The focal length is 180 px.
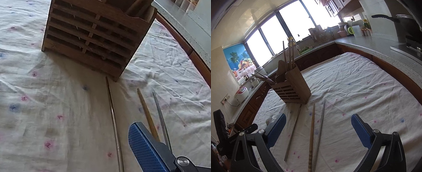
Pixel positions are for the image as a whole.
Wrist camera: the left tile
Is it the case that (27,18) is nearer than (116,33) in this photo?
No

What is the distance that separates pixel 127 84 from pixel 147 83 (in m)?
0.052

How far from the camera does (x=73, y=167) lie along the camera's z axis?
181 mm

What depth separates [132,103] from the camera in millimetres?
292

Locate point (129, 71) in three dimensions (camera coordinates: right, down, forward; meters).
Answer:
(0.048, -0.027, 0.350)

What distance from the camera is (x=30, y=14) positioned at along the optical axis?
0.348 meters

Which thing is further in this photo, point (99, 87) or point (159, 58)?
point (159, 58)

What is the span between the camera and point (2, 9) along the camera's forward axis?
1.056 ft

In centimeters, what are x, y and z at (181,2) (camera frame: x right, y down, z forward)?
(52.7, -50.9, 101.2)

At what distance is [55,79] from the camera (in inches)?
9.99

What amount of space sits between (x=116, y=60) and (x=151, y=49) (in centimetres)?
22.3

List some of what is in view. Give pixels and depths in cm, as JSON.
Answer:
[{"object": "metal chopstick", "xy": [118, 145], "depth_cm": 22.6}, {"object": "slatted wooden utensil holder", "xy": [96, 33], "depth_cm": 25.8}]

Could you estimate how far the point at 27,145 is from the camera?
0.172 meters

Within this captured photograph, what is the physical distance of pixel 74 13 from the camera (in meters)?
0.239

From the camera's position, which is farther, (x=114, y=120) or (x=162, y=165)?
(x=114, y=120)

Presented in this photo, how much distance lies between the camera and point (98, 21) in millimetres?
244

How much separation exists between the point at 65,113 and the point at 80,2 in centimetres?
15.0

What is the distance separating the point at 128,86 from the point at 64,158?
175 mm
